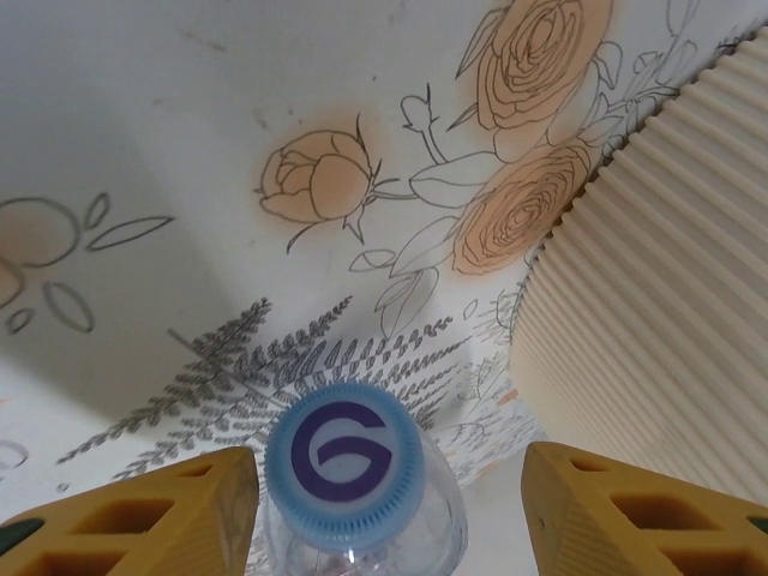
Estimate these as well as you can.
Before grasping the blue label seen at (329, 491), does the gripper need to go left?

yes

How far to the side of the end effector does the blue cap seen at (345, 455) lie (millimeters)?

8 to the left

In the end effector frame, what up/down move lines me up with the blue cap seen at (345, 455) (millimeters)?

4 up

Depth reading at the blue label seen at (329, 491) (millimeters)? Leave out the unit.

87

